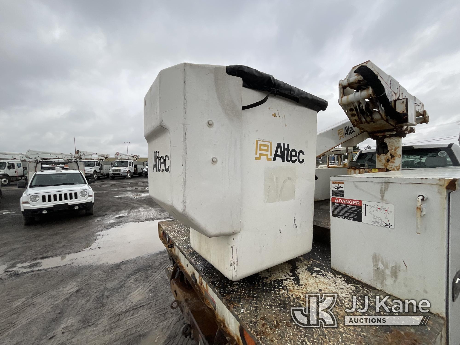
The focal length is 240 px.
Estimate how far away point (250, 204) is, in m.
1.443
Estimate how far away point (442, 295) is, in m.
1.275
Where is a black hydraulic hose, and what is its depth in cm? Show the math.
Pixel: (380, 93)
Edges: (360, 65), (401, 122)
Span in the image = √((401 - 360)² + (122 - 65)²) = 70 px
Physical span ≈ 55.7 cm
Distance from the camera = focal length · physical span / span in the image = 240 · 55.7 / 70 = 191.0 cm
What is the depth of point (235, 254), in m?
1.408
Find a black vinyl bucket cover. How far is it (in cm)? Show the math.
Pixel: (275, 87)
Edges: (226, 66), (326, 107)
Span in the image = √((326 - 226)² + (107 - 66)²) = 108 px
Physical span ≈ 64.3 cm
Distance from the camera = focal length · physical span / span in the image = 240 · 64.3 / 108 = 142.9 cm
